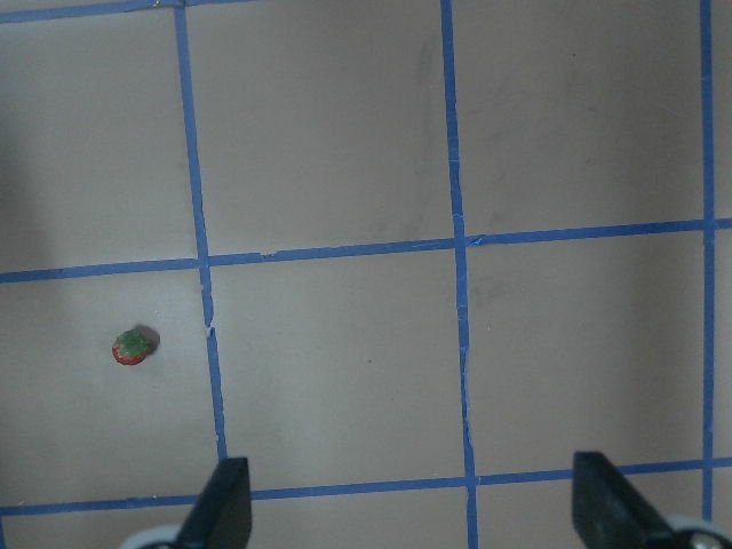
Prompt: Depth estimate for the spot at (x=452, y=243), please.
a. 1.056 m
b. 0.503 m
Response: b.

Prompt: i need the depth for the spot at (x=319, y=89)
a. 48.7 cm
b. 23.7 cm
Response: a.

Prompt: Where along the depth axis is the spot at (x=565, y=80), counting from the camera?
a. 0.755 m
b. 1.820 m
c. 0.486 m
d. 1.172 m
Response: c.

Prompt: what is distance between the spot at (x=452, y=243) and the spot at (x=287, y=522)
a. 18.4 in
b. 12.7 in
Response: b.

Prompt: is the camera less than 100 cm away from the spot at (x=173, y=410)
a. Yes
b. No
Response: a.

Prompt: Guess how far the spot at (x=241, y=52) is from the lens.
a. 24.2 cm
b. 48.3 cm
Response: b.

